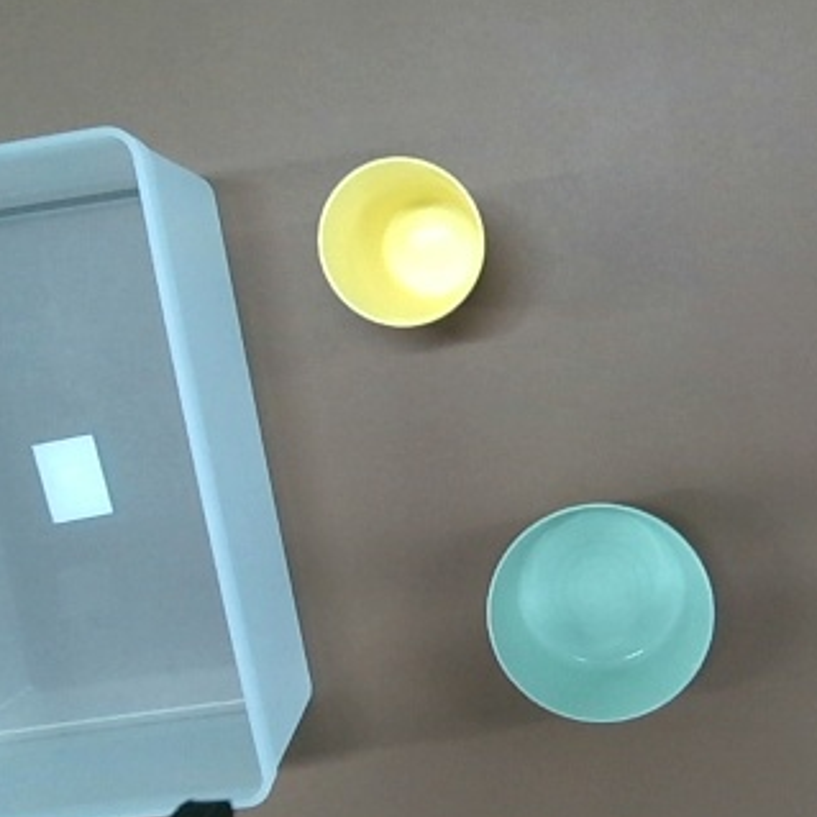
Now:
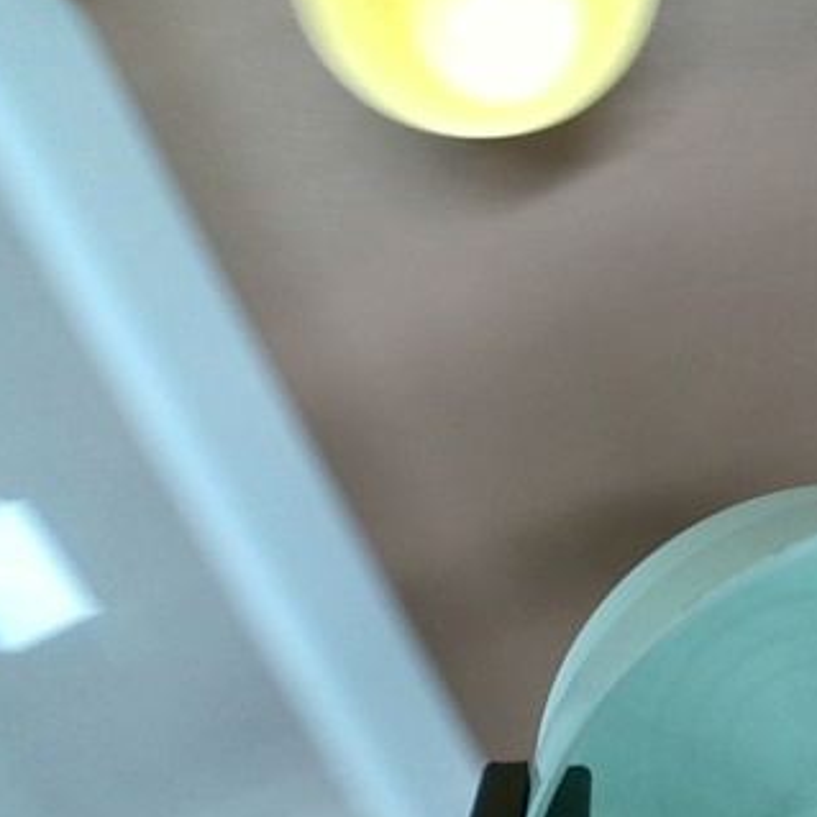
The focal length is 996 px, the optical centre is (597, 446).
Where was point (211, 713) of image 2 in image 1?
[160, 593]
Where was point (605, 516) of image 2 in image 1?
[422, 539]
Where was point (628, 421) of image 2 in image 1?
[448, 487]
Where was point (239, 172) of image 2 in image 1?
[272, 295]
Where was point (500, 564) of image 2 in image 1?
[354, 551]
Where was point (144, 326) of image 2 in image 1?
[197, 366]
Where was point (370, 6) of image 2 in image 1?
[359, 238]
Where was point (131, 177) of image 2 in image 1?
[214, 286]
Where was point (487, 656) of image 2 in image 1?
[332, 604]
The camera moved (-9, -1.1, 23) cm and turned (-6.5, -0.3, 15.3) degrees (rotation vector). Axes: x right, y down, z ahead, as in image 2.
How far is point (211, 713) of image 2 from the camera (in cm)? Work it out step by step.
Match in image 1: (160, 593)
Lens distortion: small
With the camera's turn undone = (160, 593) rotated by (6.5, 0.3, -15.3) degrees = (212, 587)
Disparity in y = 587 - 713 = -126 px
Pixels from centre = 587 - 446 = 141 px
Depth = (focal length × move down - pixels from centre × move ahead) / disparity = (996 × (-1.1) - 141 × 23) / (-126) = (-1095.6 - 3243) / (-126) = -4338.6 / (-126) = 34.4 cm
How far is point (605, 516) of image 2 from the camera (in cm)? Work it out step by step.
Match in image 1: (422, 539)
Lens distortion: small
With the camera's turn undone = (422, 539) rotated by (6.5, 0.3, -15.3) degrees = (444, 469)
Disparity in x = 444 - 605 = -161 px
Pixels from centre = 444 - 597 = -153 px
Depth = (focal length × move right - pixels from centre × move ahead) / disparity = (996 × (-9) - (-153) × 23) / (-161) = (-8964 - (-3519)) / (-161) = -5445 / (-161) = 33.8 cm
